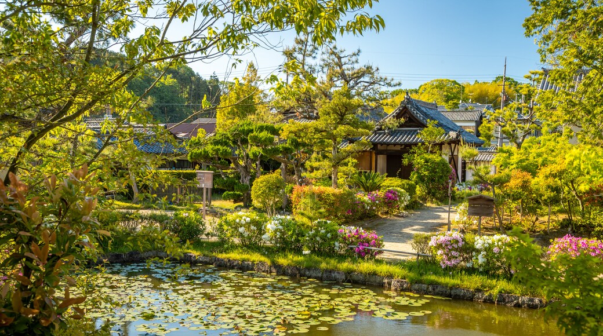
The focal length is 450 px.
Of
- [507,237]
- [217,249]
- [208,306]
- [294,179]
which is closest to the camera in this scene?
[208,306]

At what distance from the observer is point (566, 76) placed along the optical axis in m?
10.7

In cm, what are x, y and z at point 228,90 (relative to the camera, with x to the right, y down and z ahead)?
(-70, -75, 427)

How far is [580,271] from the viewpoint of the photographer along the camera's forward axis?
278 cm

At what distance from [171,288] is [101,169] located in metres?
5.28

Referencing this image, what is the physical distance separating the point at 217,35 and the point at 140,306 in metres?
4.96

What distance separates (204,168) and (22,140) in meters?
20.1

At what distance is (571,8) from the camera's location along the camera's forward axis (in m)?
10.7

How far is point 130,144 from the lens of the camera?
11.6 ft

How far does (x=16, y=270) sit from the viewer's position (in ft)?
10.7

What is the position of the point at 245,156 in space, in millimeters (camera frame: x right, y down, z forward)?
(-2417, -488, 19281)

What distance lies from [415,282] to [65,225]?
7.24 m

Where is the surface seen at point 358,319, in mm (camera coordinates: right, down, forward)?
(860, 2306, 6789)

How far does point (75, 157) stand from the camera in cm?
410

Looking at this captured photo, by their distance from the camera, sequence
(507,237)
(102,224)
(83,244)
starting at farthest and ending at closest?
(507,237) > (102,224) > (83,244)

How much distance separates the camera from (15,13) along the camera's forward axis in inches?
105

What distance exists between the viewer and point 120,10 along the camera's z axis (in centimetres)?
422

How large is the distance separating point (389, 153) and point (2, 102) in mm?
20960

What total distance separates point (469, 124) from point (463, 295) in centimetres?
3363

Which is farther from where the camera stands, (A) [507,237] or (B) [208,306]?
(A) [507,237]

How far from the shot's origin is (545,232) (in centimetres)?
1229

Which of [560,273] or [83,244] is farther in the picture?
[560,273]

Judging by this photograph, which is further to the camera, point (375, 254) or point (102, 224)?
point (375, 254)
